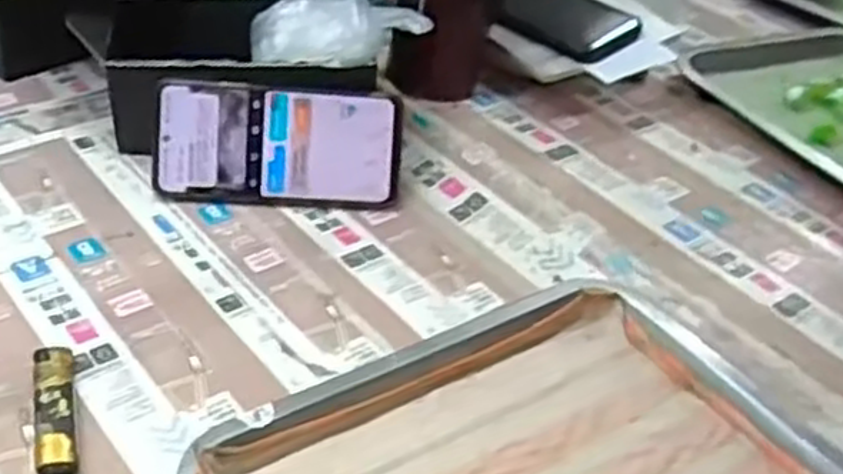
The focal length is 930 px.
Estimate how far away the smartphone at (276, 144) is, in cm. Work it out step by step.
Edge pixels: (155, 139), (401, 152)
Physical span across the line of sight ≈ 16.6 cm
Apparent span = √((401 - 155)² + (152 - 139)²) = 246 px
Depth = focal length · physical span / apparent span = 930 · 16.6 / 246 = 62.8 cm
